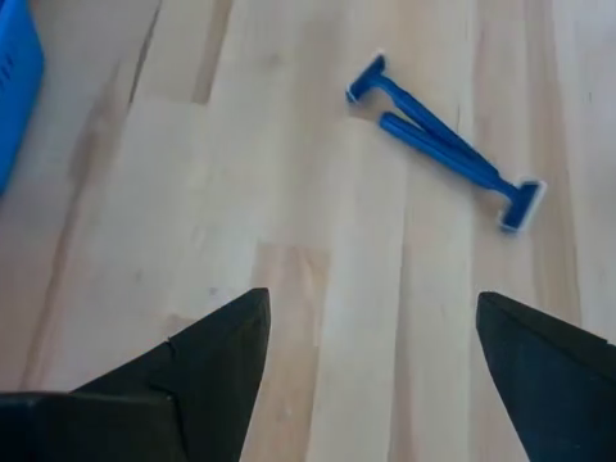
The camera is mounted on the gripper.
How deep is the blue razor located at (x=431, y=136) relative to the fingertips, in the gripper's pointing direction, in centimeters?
About 18.0 centimeters, forward only.
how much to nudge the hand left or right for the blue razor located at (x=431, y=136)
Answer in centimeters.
That's 5.1 centimeters right.
